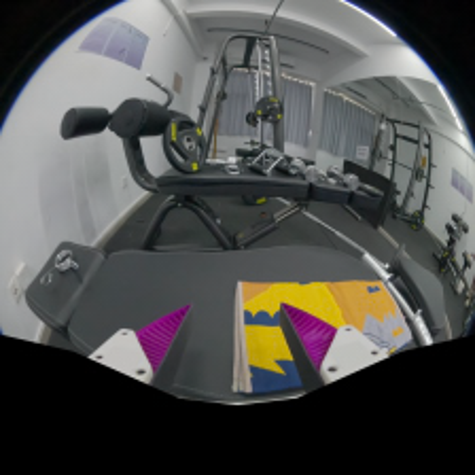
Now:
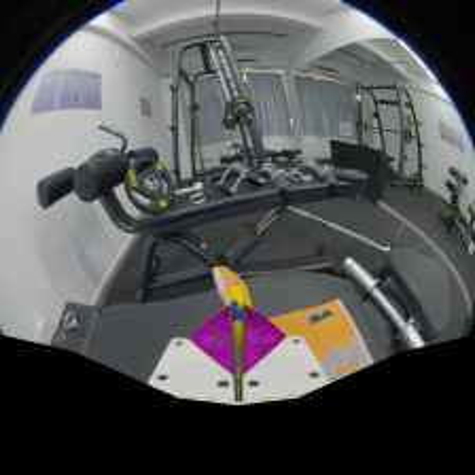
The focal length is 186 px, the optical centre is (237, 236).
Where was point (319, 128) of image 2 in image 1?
[335, 146]
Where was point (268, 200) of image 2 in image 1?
[296, 189]
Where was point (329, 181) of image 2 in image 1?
[351, 189]
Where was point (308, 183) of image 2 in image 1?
[333, 185]
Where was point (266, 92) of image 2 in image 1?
[293, 99]
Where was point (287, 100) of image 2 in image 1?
[311, 113]
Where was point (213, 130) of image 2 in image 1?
[233, 123]
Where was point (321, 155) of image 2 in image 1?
hidden
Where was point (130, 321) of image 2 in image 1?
[151, 267]
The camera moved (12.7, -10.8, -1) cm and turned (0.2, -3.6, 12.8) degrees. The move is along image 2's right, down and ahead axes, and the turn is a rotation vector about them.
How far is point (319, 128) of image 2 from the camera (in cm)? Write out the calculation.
Same point in image 1: (335, 146)
Lens distortion: too large to triangulate
Estimated depth ≈ 399.9 cm
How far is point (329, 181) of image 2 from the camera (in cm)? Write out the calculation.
Same point in image 1: (351, 189)
Lens distortion: too large to triangulate
Estimated depth ≈ 75.3 cm
